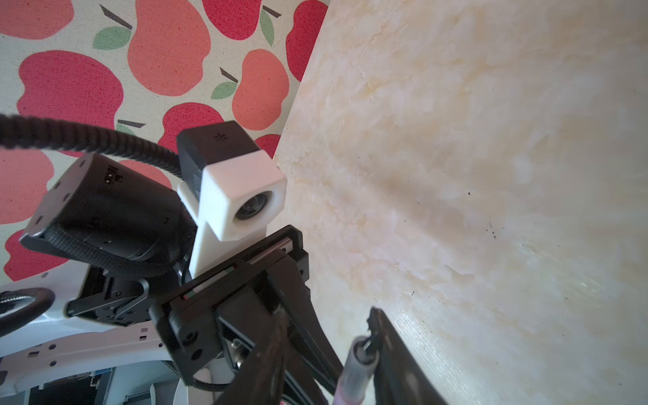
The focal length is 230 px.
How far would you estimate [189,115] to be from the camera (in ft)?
1.757

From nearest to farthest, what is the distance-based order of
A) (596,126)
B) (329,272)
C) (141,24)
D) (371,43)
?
(596,126)
(329,272)
(371,43)
(141,24)

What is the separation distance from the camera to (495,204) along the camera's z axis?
212mm

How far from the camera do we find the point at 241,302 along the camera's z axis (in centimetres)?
12.8

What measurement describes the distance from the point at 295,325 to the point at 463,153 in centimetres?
22.8

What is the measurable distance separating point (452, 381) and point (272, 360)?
0.229m

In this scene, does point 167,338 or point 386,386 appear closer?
point 386,386

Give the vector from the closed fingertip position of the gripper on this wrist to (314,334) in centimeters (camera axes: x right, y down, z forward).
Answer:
(-0.6, 2.3, 3.0)

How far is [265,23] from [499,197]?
0.593 metres

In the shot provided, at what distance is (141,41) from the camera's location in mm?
446

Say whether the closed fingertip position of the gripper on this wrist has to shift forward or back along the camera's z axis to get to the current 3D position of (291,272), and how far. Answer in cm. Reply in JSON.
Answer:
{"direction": "forward", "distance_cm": 5.3}

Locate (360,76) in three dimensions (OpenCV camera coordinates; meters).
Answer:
(0.059, -0.191, 0.398)

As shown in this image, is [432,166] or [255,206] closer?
[255,206]

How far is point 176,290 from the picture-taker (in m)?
0.132

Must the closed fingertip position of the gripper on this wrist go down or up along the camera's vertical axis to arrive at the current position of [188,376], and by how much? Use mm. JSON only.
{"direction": "down", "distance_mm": 53}

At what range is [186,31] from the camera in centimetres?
47.6

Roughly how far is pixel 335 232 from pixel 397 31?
0.310m

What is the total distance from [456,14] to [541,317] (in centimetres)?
31.5

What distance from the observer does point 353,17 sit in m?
0.450

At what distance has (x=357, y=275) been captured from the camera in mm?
321

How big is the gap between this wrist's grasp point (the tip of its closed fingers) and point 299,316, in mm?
41

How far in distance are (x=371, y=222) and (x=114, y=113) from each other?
55.9 cm

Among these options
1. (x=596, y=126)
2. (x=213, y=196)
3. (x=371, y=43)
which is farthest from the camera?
(x=371, y=43)

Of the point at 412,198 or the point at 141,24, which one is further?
the point at 141,24

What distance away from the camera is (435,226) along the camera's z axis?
0.251m

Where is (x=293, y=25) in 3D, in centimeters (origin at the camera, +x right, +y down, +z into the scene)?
(-8.7, -39.7, 57.4)

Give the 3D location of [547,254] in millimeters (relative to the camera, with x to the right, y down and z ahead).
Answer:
(174, 46, 179)
